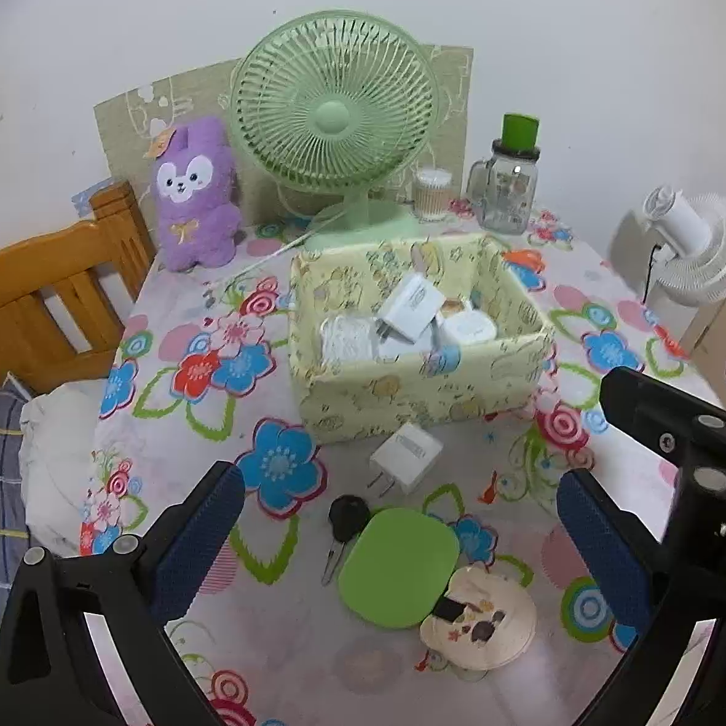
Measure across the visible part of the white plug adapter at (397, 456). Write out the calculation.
True span ~ 4.1 cm
Edges: (383, 443), (421, 478)
Span in pixels = sqrt((421 - 383)**2 + (478 - 443)**2) = 52 px
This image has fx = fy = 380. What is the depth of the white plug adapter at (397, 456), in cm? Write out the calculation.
Depth = focal length * true span / span in pixels = 380 * 4.1 / 52 = 30.0 cm
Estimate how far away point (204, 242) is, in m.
0.47
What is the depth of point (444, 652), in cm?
20.0
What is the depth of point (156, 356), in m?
0.39
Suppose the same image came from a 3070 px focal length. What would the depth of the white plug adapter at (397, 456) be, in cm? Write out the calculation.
Depth = focal length * true span / span in pixels = 3070 * 4.1 / 52 = 242.1 cm
